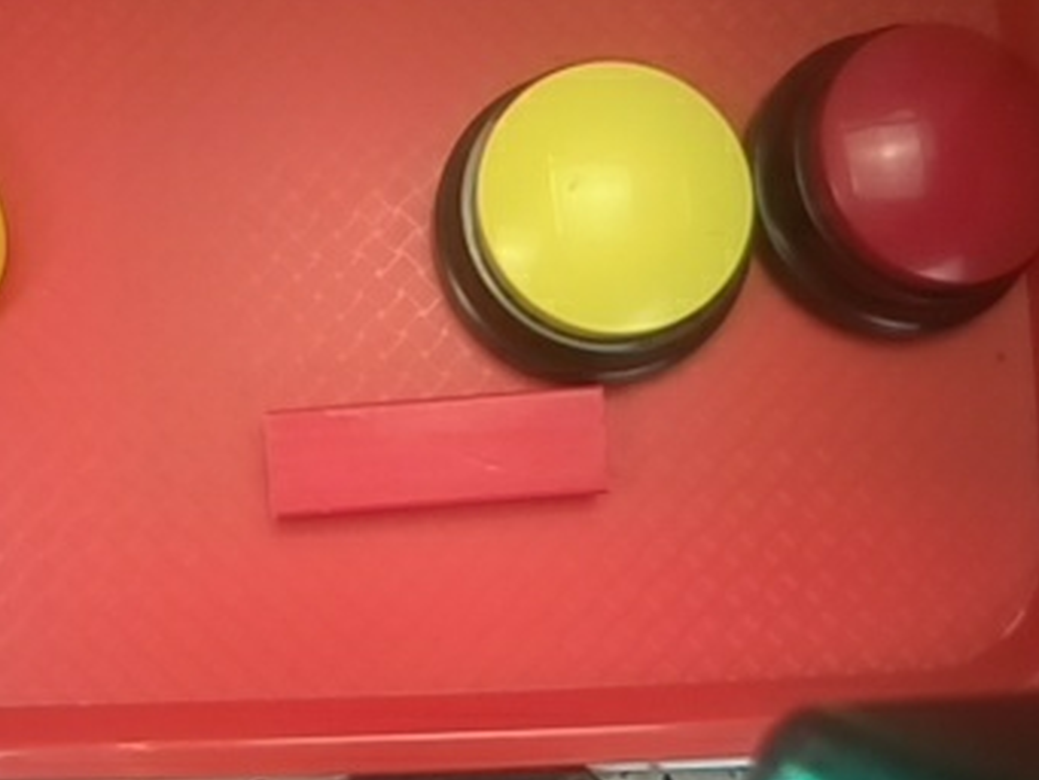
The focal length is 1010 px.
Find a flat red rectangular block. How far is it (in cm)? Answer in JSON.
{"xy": [434, 452], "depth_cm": 28.7}
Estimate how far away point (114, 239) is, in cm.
29.7
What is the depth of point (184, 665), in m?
0.295
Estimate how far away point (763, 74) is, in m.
0.301
